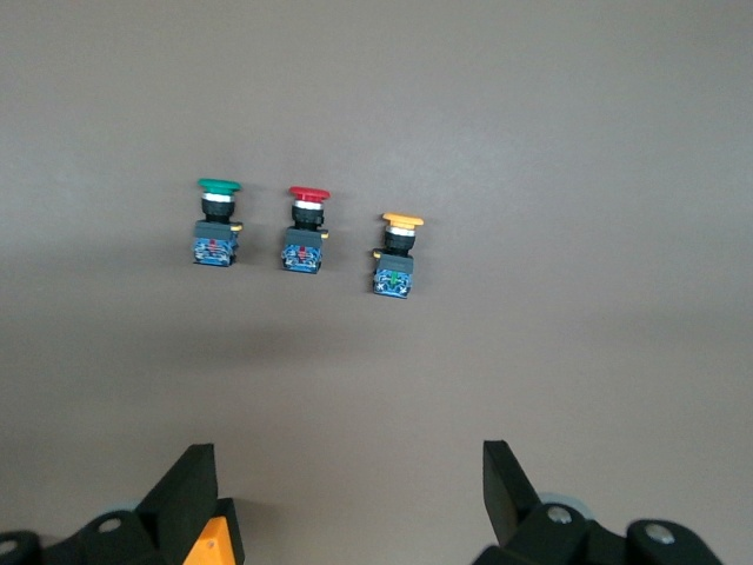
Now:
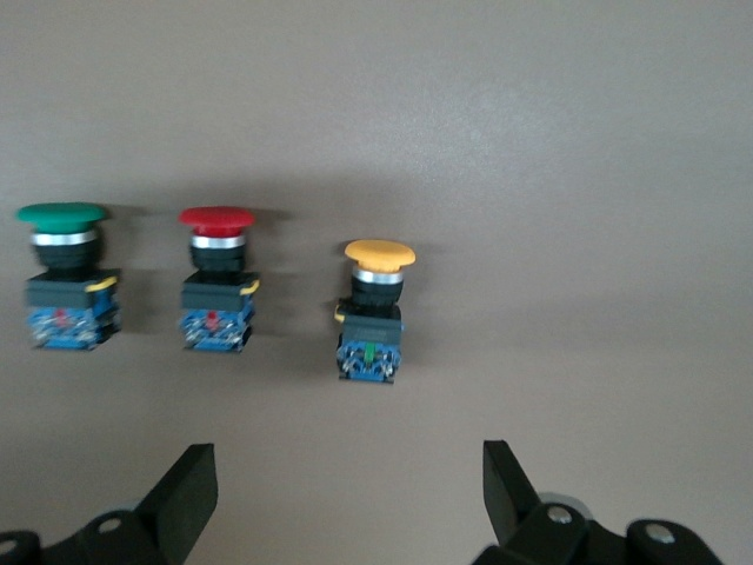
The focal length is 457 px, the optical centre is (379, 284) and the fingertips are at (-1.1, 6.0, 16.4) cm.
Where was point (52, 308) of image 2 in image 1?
[207, 239]
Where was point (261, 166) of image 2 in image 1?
[334, 165]
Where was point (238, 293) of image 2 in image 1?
[319, 236]
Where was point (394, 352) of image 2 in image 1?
[408, 279]
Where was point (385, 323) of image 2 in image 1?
[403, 259]
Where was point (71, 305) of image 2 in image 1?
[219, 238]
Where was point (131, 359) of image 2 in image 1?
[246, 276]
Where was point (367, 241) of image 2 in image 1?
[395, 213]
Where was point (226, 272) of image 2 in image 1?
[313, 224]
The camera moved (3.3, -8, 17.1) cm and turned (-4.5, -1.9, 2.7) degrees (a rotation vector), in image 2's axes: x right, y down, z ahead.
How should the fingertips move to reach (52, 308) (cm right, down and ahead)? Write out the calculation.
Match in image 1: (207, 239)
Lens distortion: small
Corrected for the turn = (207, 239) rotated by (4.5, 1.9, -2.7) degrees = (220, 211)
Shift in x = 220 - 52 = 168 px
Pixels from centre = 220 - 379 = -159 px
Depth = (focal length * move right - pixels from centre * move ahead) / shift = (457 * 3.3 - (-159) * 17.1) / 168 = (1508.1 - (-2718.9)) / 168 = 4227 / 168 = 25.2 cm
Right of the camera ≈ -18.3 cm
Down from the camera ≈ 1.4 cm
Offset = (right, down, depth) - fingertips = (-18.3, 1.4, 25.2) - (-1.1, 6.0, 16.4) = (-17.2, -4.6, 8.8) cm
Would the fingertips close on that exact spot? no
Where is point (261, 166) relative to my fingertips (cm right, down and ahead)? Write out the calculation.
Match in image 1: (334, 165)
Lens distortion: small
Corrected for the turn = (334, 165) rotated by (4.5, 1.9, -2.7) degrees = (342, 128)
Shift in x = 342 - 261 = 81 px
Pixels from centre = 342 - 379 = -37 px
Depth = (focal length * move right - pixels from centre * move ahead) / shift = (457 * 3.3 - (-37) * 17.1) / 81 = (1508.1 - (-632.7)) / 81 = 2140.8 / 81 = 26.4 cm
Right of the camera = (x - centre x) * depth / focal length = (261 - 379) * 26.4 / 457 = -6.8 cm
Down from the camera = (y - centre y) * depth / focal length = (166 - 284) * 26.4 / 457 = -6.8 cm
Offset = (right, down, depth) - fingertips = (-6.8, -6.8, 26.4) - (-1.1, 6.0, 16.4) = (-5.7, -12.8, 10.0) cm
Would the fingertips close on that exact spot? no
